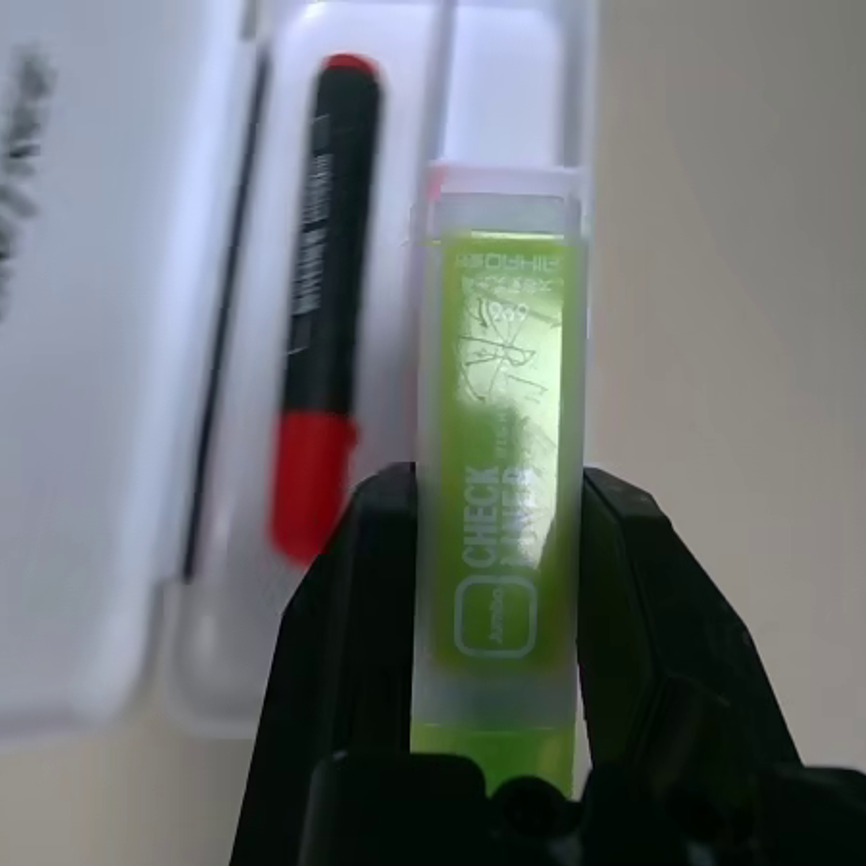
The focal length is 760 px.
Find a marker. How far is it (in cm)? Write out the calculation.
Pixel: (318, 433)
Edge pixels: (292, 305), (359, 311)
Span in the image = √((359 - 292)² + (311 - 305)²) = 67 px
Real span ≈ 1.6 cm
Distance = focal length × real span / span in the image = 760 × 1.6 / 67 = 18.1 cm
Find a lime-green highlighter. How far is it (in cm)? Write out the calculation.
Pixel: (493, 693)
Edge pixels: (419, 490), (577, 494)
Span in the image = √((577 - 419)² + (494 - 490)²) = 158 px
Real span ≈ 2.2 cm
Distance = focal length × real span / span in the image = 760 × 2.2 / 158 = 10.6 cm
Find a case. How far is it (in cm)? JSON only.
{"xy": [62, 181], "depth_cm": 15.0}
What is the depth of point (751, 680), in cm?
7.8
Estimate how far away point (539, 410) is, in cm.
10.7
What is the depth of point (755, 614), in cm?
16.9
